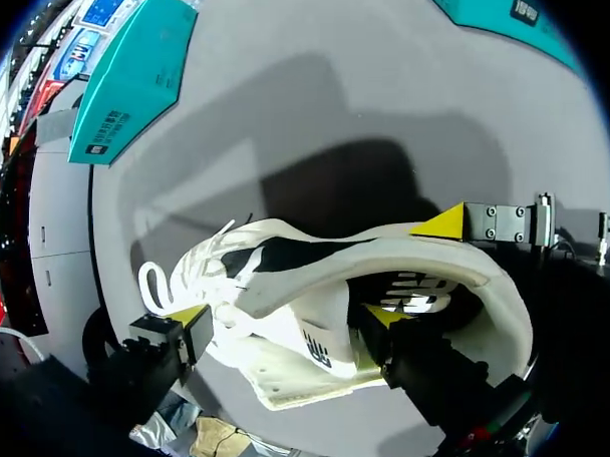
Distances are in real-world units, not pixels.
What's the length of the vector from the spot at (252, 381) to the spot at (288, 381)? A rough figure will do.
~2 cm

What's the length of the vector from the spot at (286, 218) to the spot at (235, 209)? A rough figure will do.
~6 cm

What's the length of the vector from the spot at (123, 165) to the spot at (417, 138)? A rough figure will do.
~54 cm

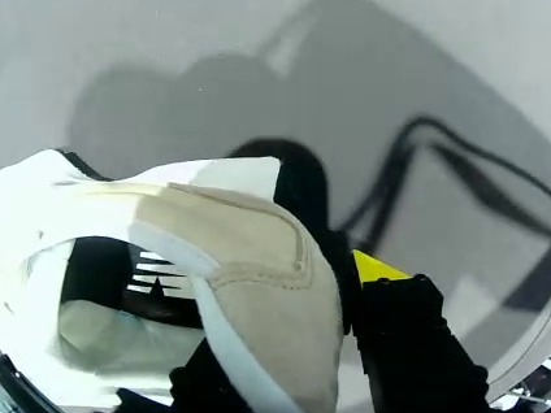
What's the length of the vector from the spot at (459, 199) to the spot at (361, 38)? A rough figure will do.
~14 cm

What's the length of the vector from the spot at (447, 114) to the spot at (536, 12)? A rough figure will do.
~23 cm

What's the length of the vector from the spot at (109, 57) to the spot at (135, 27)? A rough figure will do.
~3 cm

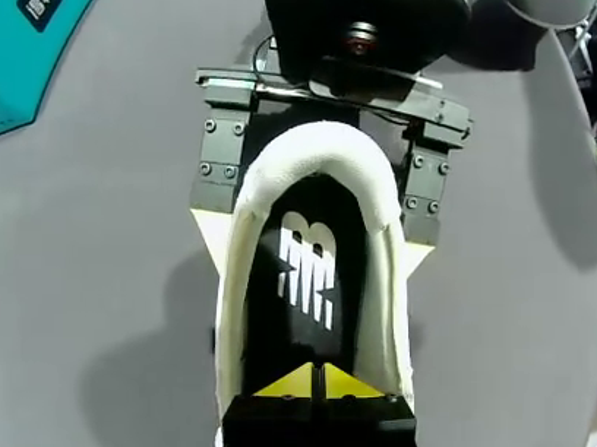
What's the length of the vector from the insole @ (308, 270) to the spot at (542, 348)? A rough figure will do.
~22 cm

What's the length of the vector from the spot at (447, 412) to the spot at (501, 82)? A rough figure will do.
~30 cm

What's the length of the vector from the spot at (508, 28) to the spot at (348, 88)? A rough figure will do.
~32 cm

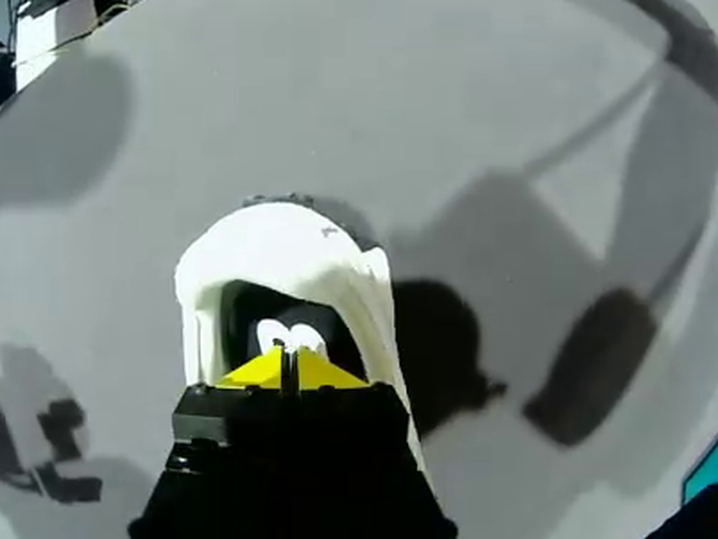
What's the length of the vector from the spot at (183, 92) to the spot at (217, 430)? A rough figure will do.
~23 cm

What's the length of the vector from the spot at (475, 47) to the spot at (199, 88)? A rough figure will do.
~20 cm

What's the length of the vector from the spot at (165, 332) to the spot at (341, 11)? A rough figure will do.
~25 cm

